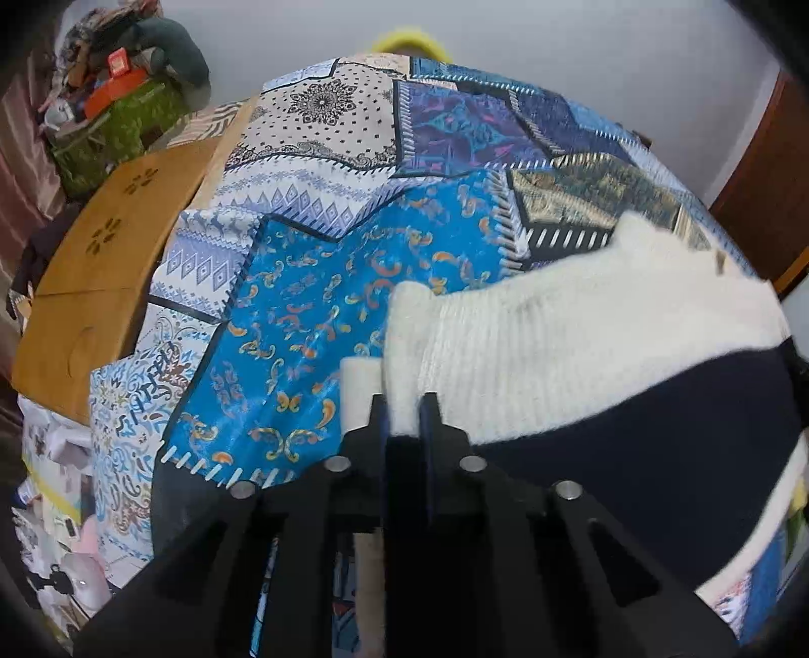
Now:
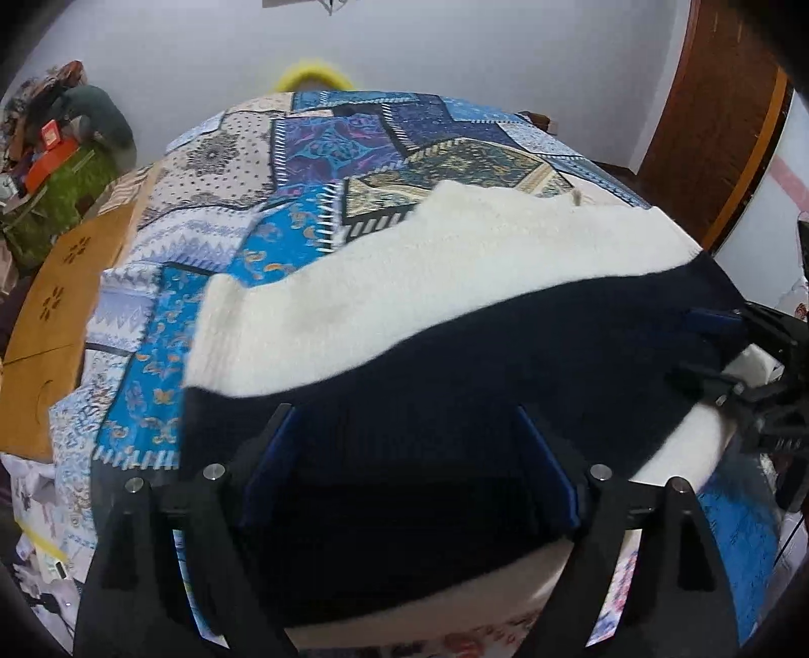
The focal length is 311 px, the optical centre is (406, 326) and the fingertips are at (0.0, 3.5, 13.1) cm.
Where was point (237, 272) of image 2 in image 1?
[401, 255]
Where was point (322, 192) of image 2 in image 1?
[487, 178]
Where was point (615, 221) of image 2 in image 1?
[746, 293]
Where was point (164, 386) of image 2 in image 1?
[290, 389]
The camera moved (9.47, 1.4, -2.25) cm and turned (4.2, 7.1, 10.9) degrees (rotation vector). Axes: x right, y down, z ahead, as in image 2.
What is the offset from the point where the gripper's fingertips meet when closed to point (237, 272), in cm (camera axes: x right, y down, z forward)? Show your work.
Match in image 1: (401, 255)
Lens distortion: too large to triangulate
Depth ≈ 21.1 cm
Right of the camera ≈ -13.0 cm
Down from the camera ≈ -4.1 cm
Offset = (right, down, depth) − fingertips = (-13.0, -4.1, 21.1) − (0.0, 3.5, 13.1) = (-13.0, -7.6, 8.0) cm
Would closing now pinch that exact spot? no
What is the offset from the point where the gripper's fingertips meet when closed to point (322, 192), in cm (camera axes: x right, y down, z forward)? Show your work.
Match in image 1: (487, 178)
Lens distortion: too large to triangulate
Depth ≈ 26.7 cm
Right of the camera ≈ -7.9 cm
Down from the camera ≈ -12.6 cm
Offset = (right, down, depth) − fingertips = (-7.9, -12.6, 26.7) − (0.0, 3.5, 13.1) = (-7.9, -16.1, 13.6) cm
Would closing now pinch that exact spot? no
